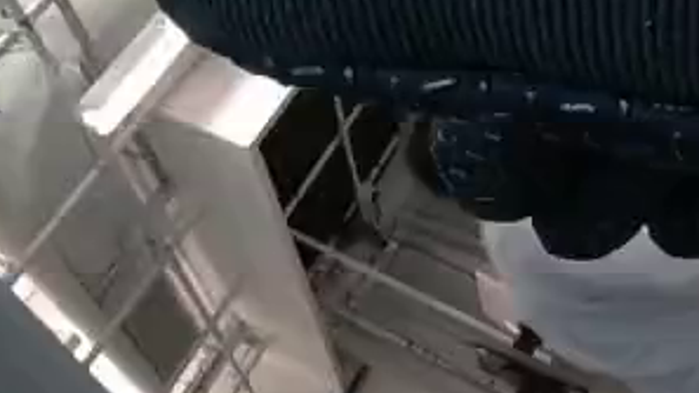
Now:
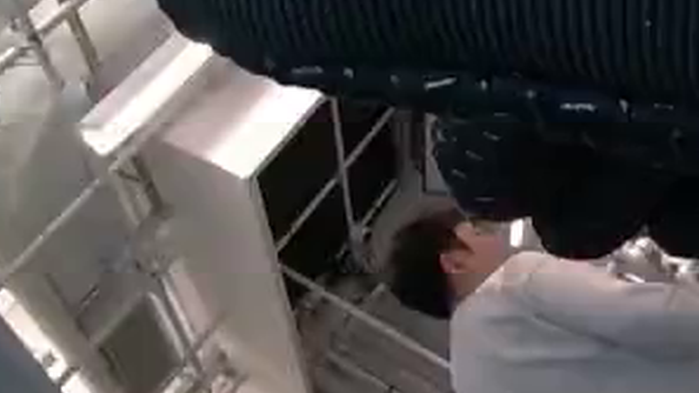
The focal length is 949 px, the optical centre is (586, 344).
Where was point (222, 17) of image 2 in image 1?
on the gripper
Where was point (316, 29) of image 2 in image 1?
on the gripper
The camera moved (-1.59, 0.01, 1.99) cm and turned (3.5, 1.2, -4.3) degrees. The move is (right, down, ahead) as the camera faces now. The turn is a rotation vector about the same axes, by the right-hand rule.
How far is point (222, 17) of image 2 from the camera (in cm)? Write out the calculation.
Same point in image 1: it moves with the camera, so can't triangulate
Depth by eye: about 8.9 cm
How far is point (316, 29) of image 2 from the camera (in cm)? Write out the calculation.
Same point in image 1: it moves with the camera, so can't triangulate
Depth by eye: about 8.6 cm
